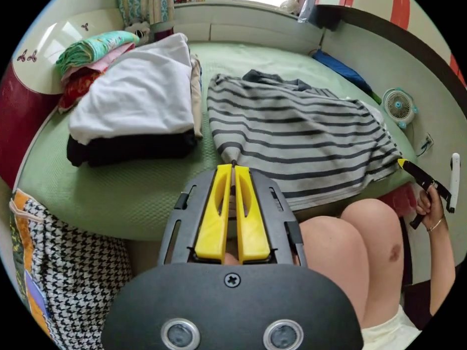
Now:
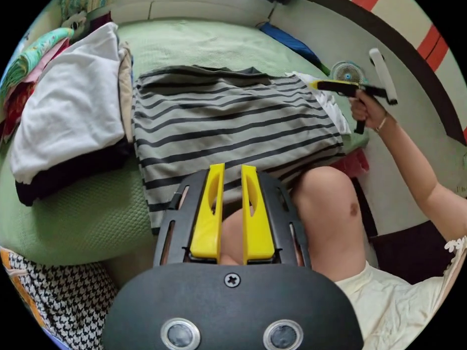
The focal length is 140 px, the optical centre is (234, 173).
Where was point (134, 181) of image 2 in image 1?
[191, 172]
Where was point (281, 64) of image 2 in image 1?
[335, 91]
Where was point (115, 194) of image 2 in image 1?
[170, 179]
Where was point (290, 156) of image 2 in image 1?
[344, 175]
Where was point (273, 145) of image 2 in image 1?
[328, 162]
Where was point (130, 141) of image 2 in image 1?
[197, 134]
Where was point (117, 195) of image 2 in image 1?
[171, 181]
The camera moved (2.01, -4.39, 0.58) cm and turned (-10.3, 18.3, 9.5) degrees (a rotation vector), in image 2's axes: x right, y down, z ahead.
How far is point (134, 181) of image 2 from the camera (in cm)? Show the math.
Same point in image 1: (191, 172)
Lens distortion: too large to triangulate
Estimated depth ~ 23.2 cm
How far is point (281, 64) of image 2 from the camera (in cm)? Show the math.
Same point in image 1: (335, 91)
Lens distortion: too large to triangulate
Estimated depth ~ 62.5 cm
